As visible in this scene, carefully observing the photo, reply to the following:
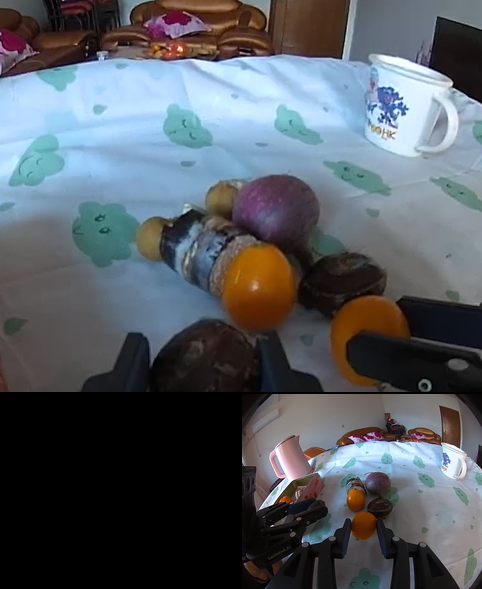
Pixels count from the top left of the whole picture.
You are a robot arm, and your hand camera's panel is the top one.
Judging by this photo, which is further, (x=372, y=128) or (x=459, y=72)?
(x=459, y=72)

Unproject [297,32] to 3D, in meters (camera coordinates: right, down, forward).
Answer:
(0.659, -1.858, 4.008)

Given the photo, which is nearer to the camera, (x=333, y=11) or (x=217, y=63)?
(x=217, y=63)

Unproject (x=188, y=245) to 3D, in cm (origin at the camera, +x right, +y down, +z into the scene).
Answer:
(-2.5, 2.4, 18.2)

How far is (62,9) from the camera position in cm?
329.5

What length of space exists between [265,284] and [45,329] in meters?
0.109

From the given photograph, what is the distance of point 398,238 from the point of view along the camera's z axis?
255mm

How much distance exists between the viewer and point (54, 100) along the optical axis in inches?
12.90

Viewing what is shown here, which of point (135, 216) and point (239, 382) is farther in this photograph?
point (135, 216)

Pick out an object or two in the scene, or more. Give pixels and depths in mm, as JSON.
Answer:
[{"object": "dark brown fruit", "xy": [205, 382], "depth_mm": 96}]

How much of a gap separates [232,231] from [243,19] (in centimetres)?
374.2

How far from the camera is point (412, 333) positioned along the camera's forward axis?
15.5 cm

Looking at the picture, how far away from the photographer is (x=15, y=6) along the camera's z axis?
304.4 centimetres

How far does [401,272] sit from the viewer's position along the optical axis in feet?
0.737

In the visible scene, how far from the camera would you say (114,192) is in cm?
26.9

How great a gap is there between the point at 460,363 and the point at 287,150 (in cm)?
28.3

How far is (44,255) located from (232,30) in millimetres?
3579

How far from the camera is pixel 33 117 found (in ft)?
1.034
